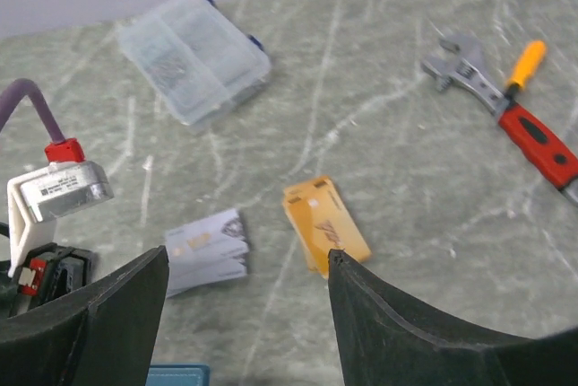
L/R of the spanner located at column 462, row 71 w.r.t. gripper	right
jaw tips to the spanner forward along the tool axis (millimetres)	338
